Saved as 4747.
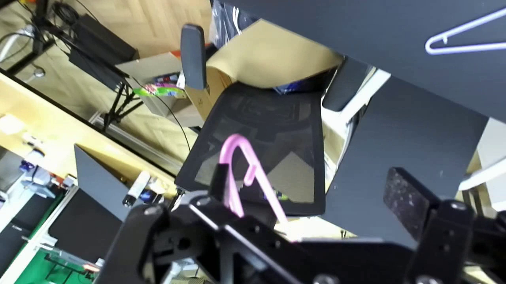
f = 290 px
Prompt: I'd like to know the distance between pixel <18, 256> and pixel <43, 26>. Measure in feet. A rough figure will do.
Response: 5 ft

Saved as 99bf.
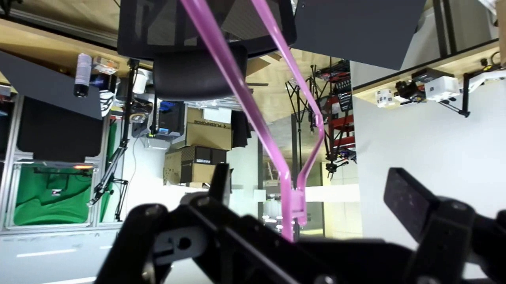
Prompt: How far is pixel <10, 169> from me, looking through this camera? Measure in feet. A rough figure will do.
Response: 7 ft

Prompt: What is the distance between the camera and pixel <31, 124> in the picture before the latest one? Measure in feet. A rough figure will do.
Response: 5 ft

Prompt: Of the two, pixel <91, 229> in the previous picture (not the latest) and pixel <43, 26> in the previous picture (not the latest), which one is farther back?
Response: Pixel <91, 229> in the previous picture (not the latest)

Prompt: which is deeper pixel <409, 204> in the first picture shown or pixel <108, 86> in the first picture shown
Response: Pixel <108, 86> in the first picture shown

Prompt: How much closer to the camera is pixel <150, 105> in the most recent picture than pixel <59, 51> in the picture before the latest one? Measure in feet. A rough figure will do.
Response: 2 ft

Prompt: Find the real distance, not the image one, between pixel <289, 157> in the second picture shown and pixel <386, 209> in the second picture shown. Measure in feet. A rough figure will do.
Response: 8 ft

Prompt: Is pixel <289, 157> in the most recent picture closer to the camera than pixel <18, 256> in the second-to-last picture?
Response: No

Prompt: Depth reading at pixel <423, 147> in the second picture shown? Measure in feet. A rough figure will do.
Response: 7 ft

